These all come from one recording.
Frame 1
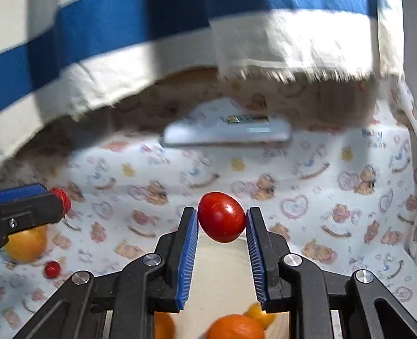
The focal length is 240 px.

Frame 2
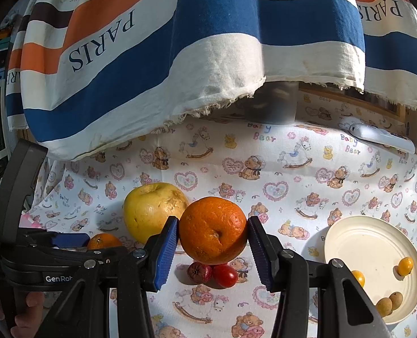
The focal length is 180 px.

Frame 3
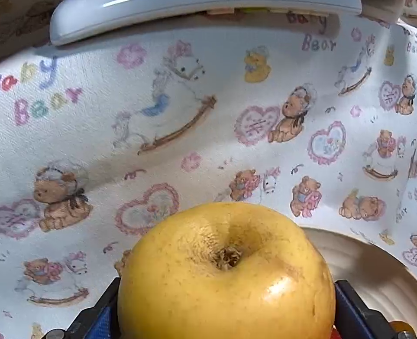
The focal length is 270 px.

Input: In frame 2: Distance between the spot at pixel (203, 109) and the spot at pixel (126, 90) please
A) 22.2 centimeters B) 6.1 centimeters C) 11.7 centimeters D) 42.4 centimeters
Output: C) 11.7 centimeters
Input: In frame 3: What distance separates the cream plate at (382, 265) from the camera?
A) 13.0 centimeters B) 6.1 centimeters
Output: A) 13.0 centimeters
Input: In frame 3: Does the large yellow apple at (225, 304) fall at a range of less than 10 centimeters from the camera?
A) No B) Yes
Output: B) Yes
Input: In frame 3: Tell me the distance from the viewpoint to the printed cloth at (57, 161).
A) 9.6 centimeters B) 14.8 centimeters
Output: A) 9.6 centimeters
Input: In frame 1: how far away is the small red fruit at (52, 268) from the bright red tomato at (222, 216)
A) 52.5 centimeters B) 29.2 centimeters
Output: B) 29.2 centimeters
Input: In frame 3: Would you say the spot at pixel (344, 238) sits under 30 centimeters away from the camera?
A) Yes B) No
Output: A) Yes
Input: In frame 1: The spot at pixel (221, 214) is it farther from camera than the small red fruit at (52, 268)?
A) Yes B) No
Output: B) No
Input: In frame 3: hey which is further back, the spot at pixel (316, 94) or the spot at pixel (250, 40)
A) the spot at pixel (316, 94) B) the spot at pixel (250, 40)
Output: A) the spot at pixel (316, 94)
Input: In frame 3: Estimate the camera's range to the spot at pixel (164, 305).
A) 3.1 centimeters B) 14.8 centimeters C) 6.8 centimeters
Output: C) 6.8 centimeters
